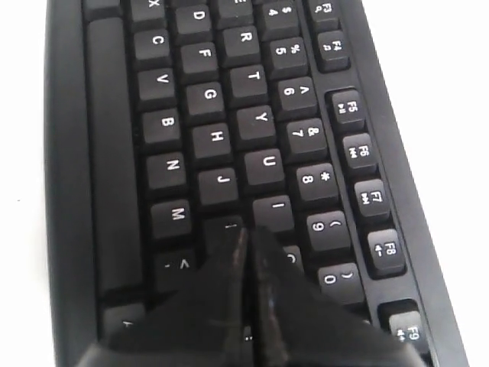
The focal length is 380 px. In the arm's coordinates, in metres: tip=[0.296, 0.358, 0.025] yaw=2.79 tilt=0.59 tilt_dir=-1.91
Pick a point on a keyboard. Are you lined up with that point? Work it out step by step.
Keyboard: pixel (204, 118)
Going straight down, the gripper lands at: (247, 272)
Error right in the image ~ -0.019 m
Error up in the image ~ 0.060 m
Image right, in the arm's axes = (cos(yaw), sin(yaw)) = (cos(2.79), sin(2.79)) = (-0.939, 0.344)
Image up, in the arm's axes = (-sin(yaw), cos(yaw)) = (-0.344, -0.939)
Move = error right * image right + error up * image up = -0.019 * (-0.939, 0.344) + 0.060 * (-0.344, -0.939) = (-0.003, -0.063) m
Goal = tip + move = (0.296, 0.358) + (-0.003, -0.063) = (0.293, 0.295) m
Distance to move = sqrt((-0.003)**2 + (-0.063)**2) = 0.063 m
Lined up (within 0.02 m)? 0.063 >= 0.02, so no
